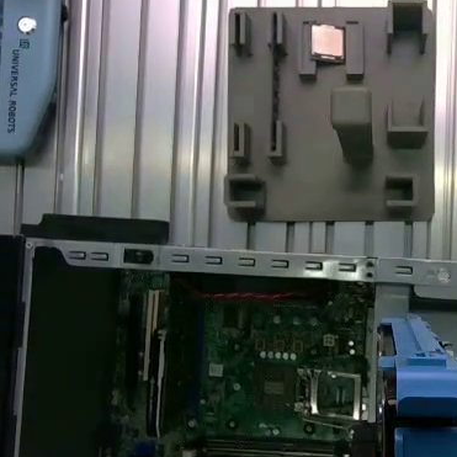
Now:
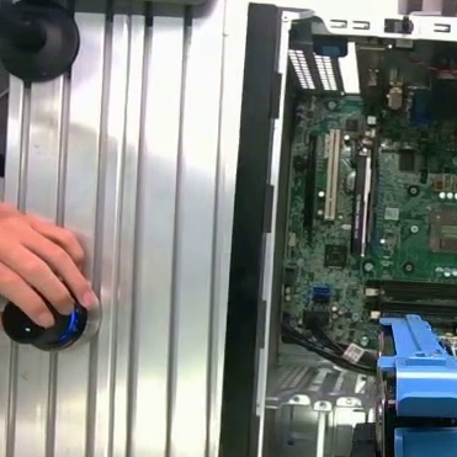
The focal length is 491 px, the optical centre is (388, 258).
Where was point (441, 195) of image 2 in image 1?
[262, 354]
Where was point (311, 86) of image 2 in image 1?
hidden
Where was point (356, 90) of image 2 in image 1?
hidden
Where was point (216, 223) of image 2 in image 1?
hidden
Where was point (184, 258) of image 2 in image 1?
hidden
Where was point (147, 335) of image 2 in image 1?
out of view
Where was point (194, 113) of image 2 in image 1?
hidden
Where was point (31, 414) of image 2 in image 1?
out of view
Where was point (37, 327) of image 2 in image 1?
out of view
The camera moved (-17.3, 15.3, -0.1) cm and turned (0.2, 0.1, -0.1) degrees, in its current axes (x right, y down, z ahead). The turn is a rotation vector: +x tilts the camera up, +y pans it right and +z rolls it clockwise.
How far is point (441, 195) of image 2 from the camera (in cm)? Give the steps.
In image 1: (262, 354)
Lens distortion: small
Without the rotation = (262, 354) rotated by (-0.2, -0.1, 0.1) degrees = (261, 356)
Parallax in x = 261 - 441 = -180 px
Pixels from centre = 261 - 388 = -127 px
Depth = (focal length * move right - pixels from centre * move ahead) / parallax = (491 * (-17.3) - (-127) * (-0.1)) / (-180) = (-8494.3 - 12.7) / (-180) = -8507 / (-180) = 47.3 cm
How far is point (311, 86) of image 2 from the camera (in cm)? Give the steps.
In image 1: hidden, so can't triangulate
Estimated depth: about 45.7 cm
